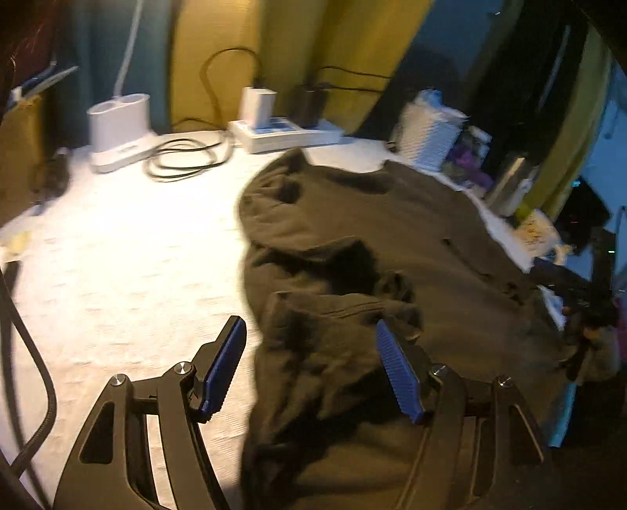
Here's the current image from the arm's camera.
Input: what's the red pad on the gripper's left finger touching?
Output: Nothing, and the pad is blue
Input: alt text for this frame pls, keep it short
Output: Robot gripper over dark clothing on a white cloth
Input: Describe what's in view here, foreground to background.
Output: Two black gripper fingers with blue pads are in the foreground, in front of a dark, rumpled garment spread on a white textured cloth. Behind it are a white power strip with adapters plugged in, a coiled black cable and a white device on a base. Yellow and blue curtains hang at the back, and assorted items including a white woven basket are off to the right.
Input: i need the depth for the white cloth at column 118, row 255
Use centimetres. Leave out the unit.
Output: 15.1
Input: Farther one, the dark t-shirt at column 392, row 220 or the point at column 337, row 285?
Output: dark t-shirt at column 392, row 220
